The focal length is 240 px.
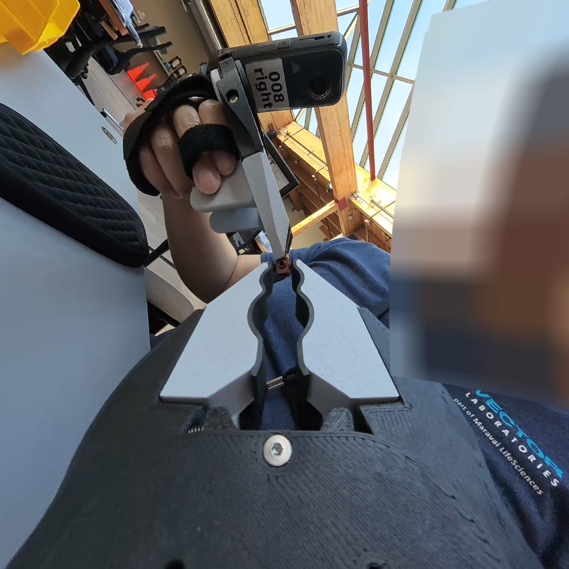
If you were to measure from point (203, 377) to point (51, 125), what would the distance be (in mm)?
437

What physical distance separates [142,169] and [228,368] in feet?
0.63

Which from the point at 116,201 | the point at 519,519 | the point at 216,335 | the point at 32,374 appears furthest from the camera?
the point at 116,201

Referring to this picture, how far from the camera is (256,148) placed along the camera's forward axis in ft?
0.47

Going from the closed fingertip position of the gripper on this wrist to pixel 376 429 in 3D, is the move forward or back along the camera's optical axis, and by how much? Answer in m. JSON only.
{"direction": "back", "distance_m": 0.096}

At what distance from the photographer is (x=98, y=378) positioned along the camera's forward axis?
176mm

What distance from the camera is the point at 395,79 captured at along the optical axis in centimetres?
489.6

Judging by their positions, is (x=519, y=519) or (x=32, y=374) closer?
(x=32, y=374)

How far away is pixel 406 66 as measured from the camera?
4.68 metres

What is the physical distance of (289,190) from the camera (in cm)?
77.7

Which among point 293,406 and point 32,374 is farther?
point 293,406

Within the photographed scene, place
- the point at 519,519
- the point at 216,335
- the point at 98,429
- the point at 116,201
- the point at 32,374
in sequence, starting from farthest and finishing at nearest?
the point at 116,201 > the point at 519,519 > the point at 32,374 > the point at 216,335 > the point at 98,429

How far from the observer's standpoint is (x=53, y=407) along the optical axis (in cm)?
14.1

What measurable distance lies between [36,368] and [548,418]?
382 mm

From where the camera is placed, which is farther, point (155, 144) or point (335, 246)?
point (335, 246)

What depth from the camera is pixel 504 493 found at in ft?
0.56

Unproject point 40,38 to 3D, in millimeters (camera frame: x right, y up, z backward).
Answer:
(-293, 296, -287)

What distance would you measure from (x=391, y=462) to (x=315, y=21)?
511.3 cm

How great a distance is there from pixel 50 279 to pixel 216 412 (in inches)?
8.28

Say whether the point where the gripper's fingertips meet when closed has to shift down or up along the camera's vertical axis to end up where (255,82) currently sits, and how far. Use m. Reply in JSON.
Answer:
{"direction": "up", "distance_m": 0.153}

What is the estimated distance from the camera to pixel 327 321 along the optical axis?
0.291 ft

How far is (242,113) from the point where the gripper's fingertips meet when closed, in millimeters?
92

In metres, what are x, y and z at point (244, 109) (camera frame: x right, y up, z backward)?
(-0.024, 0.104, -0.143)

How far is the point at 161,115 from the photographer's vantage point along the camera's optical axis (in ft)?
0.57

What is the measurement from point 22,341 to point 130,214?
0.23 meters

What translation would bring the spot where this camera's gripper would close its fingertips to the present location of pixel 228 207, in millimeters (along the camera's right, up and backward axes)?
(-36, 36, -3)

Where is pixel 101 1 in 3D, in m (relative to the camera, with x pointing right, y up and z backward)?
(-0.775, 1.200, -1.011)
